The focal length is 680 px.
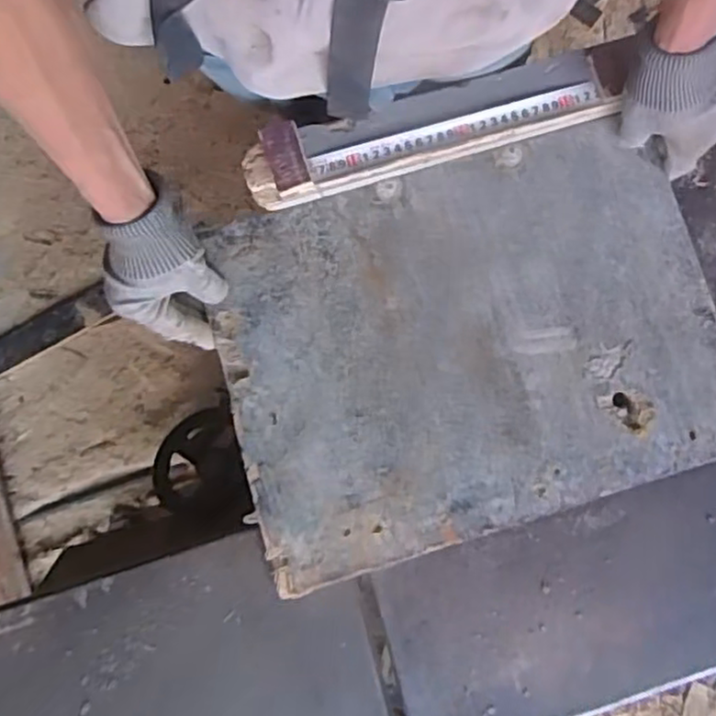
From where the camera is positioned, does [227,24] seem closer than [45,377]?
Yes

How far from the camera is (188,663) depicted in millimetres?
672

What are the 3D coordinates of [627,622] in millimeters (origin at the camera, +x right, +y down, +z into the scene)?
(243, 229, 625)

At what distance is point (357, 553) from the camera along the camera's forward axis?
0.633 metres

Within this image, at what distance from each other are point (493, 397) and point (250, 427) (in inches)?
8.60

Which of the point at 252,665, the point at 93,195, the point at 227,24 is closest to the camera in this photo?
the point at 227,24

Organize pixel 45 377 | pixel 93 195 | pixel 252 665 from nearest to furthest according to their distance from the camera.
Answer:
pixel 93 195
pixel 252 665
pixel 45 377

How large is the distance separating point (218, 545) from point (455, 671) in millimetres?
235

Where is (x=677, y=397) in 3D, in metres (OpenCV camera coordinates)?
(0.293, 0.034, 0.602)

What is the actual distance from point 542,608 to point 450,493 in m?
0.132

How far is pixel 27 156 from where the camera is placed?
1.497 meters

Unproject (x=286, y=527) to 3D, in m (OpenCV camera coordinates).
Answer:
(-0.056, 0.140, 0.635)

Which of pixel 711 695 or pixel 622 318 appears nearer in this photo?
pixel 622 318

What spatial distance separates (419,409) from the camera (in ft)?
2.052

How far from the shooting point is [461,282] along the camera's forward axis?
2.037 feet

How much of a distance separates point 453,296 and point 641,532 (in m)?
0.275

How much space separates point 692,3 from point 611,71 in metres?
0.136

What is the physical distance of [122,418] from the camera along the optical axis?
144.2 cm

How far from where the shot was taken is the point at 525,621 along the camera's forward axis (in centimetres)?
63.8

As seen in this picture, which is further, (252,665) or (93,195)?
(252,665)

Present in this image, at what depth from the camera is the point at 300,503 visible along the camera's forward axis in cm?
63.3

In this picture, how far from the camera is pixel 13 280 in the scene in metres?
1.484

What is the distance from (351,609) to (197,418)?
12.19 inches
